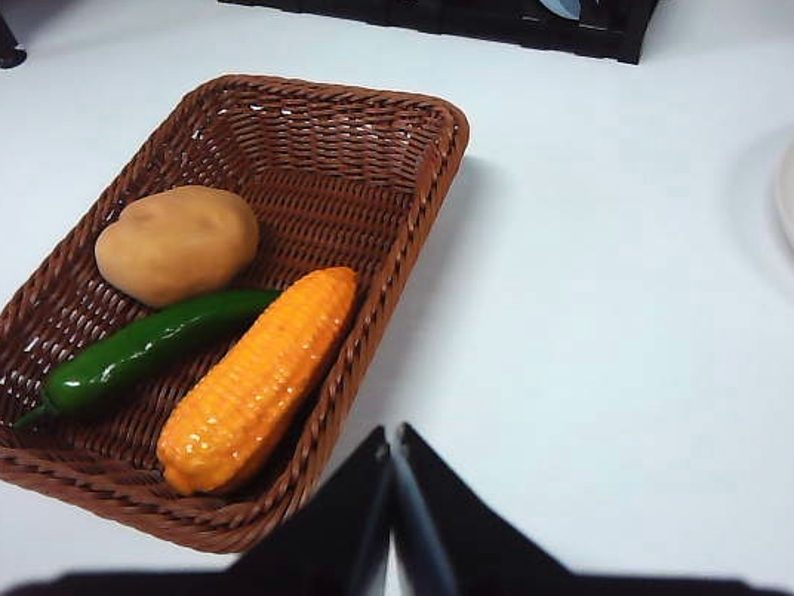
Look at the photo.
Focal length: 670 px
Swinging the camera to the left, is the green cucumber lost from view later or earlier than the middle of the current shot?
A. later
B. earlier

A.

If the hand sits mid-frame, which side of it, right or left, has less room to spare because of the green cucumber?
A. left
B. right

A.

